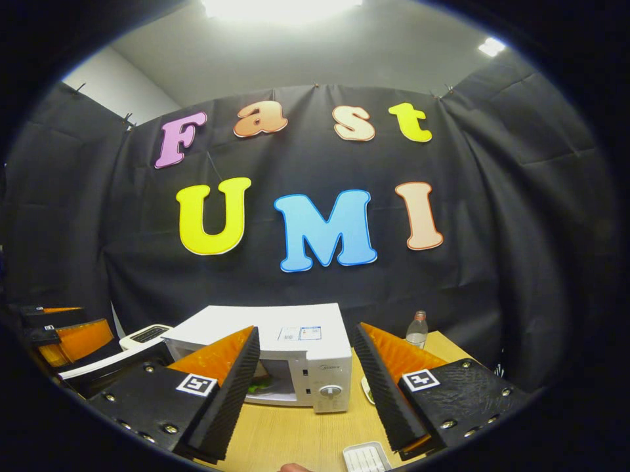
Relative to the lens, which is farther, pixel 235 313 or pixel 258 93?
pixel 258 93

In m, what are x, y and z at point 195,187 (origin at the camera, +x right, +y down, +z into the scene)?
(-0.443, -0.208, 0.669)

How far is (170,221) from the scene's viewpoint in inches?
25.79

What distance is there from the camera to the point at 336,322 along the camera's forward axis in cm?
43.3

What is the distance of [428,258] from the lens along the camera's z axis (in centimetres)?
68.8

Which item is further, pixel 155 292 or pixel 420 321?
pixel 155 292

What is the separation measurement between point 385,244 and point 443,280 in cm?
29.2

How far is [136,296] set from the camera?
0.593 m

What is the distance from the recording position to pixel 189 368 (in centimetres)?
7.1

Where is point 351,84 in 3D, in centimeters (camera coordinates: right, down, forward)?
(19.0, -82.8, 74.6)

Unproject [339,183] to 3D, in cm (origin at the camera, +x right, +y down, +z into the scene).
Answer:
(8.7, -20.9, 70.7)

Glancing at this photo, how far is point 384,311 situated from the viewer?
2.177 feet

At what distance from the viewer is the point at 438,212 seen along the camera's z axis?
0.706m

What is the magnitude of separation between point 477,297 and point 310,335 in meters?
0.727

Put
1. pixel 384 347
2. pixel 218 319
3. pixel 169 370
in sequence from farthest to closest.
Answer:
pixel 218 319
pixel 384 347
pixel 169 370

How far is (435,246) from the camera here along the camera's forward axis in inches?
27.35

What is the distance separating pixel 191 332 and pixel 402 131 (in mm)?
1052

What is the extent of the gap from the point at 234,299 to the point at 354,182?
0.627 metres

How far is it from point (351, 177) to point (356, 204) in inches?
4.59

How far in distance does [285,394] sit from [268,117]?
1025 mm

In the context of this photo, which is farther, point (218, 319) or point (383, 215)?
point (383, 215)

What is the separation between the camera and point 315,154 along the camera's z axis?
70.9 centimetres

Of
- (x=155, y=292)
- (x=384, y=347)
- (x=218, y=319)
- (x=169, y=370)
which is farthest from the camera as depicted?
(x=155, y=292)
